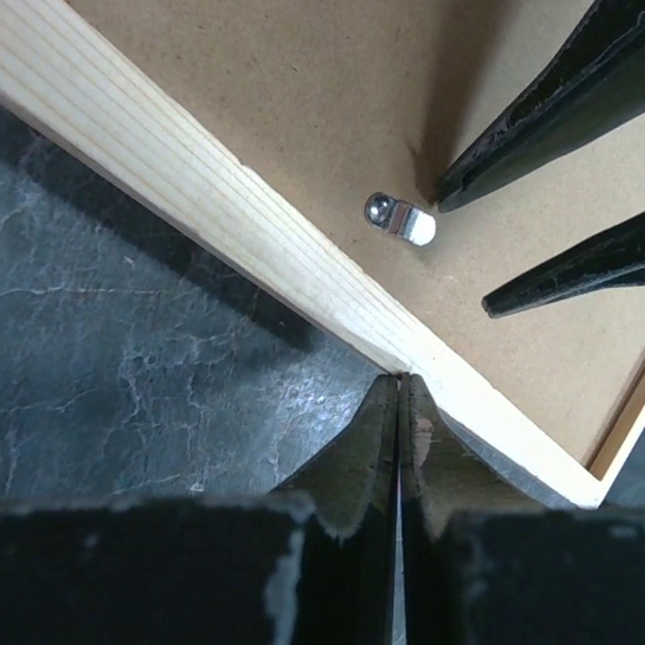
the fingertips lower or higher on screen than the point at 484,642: higher
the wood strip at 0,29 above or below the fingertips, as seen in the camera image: above
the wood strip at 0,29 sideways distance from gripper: left 47 millimetres
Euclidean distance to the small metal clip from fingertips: 43 millimetres
